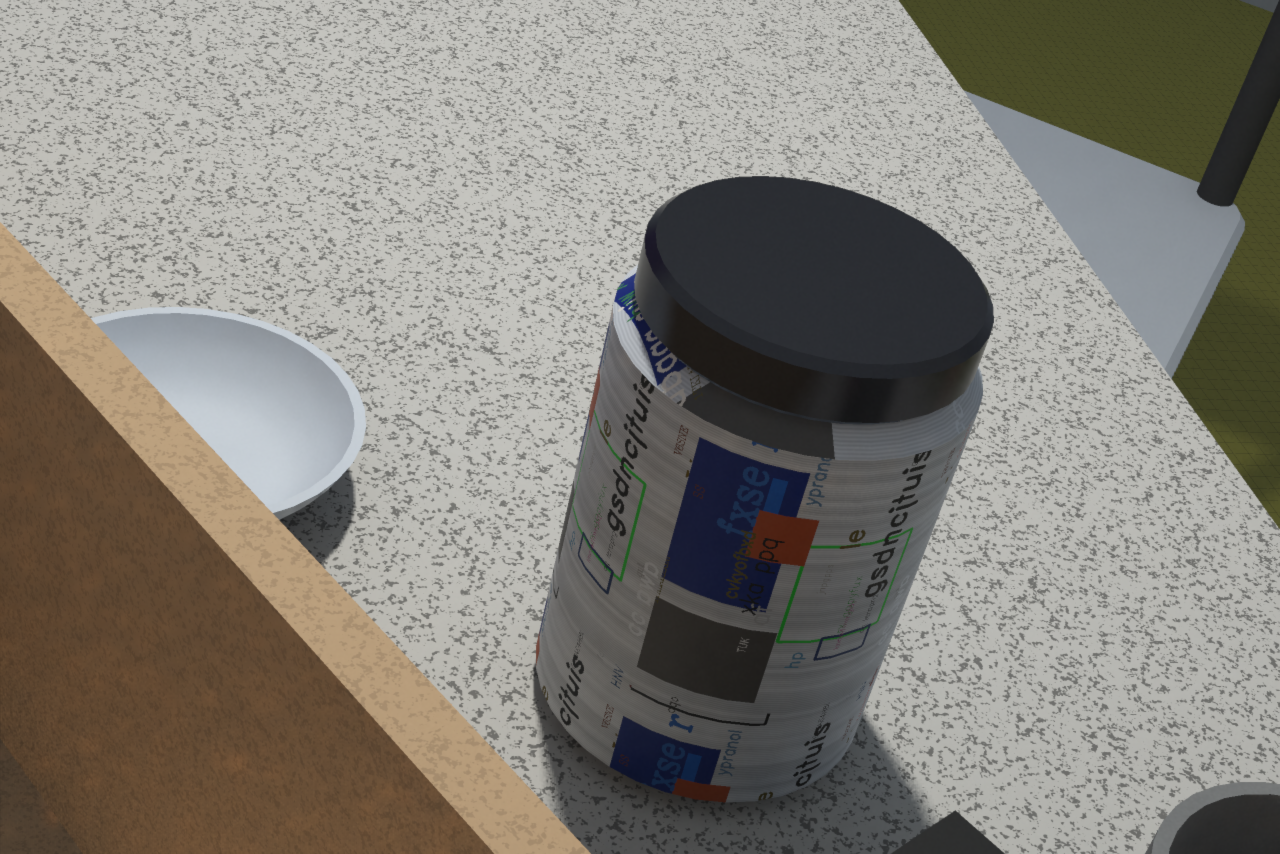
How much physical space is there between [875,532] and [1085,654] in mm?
147

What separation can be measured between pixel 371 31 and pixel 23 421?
0.41 m

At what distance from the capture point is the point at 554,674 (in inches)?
17.08

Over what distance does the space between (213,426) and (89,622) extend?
164 millimetres

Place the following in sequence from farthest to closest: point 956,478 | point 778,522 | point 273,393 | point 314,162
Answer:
point 314,162, point 956,478, point 273,393, point 778,522

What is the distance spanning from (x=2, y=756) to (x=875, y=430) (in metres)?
0.20

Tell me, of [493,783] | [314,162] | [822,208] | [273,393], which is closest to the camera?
[493,783]

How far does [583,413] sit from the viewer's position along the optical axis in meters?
0.55

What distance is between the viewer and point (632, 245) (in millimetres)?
629

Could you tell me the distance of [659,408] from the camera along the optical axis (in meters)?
0.37

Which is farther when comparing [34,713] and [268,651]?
[34,713]

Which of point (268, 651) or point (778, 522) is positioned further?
point (778, 522)

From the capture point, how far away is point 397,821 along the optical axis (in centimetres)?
27.1

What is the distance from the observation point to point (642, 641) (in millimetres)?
403

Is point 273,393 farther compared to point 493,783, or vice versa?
point 273,393

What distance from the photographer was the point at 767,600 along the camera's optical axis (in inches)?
15.25

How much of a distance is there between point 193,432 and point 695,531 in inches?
4.49

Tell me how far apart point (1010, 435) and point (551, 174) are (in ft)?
0.63

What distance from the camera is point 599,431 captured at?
0.40 m

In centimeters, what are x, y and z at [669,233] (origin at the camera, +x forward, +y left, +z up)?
(38.3, -0.6, 4.0)

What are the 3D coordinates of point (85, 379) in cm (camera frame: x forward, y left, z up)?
(31.7, 9.6, 0.8)

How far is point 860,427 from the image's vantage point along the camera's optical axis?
0.37m

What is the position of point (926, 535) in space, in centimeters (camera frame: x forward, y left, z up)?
(40.2, -6.3, -2.4)
